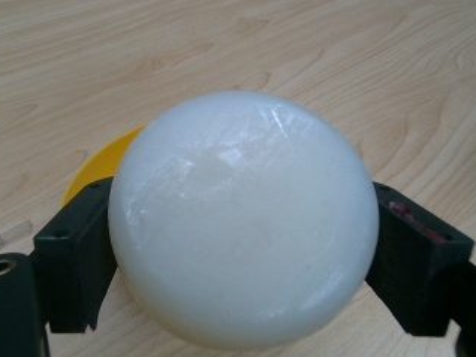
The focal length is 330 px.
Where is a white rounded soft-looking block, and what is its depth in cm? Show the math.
Location: (244, 211)
Endpoints: (110, 220), (377, 220)
Size in pixels = 377 - 110 = 267 px
Real size: about 6.4 cm
Depth = focal length * real size / size in pixels = 330 * 6.4 / 267 = 7.9 cm
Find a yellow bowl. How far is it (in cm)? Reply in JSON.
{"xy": [99, 168], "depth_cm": 17.0}
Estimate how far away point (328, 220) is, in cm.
7.3
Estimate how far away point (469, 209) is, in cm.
22.2
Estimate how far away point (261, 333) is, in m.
0.067
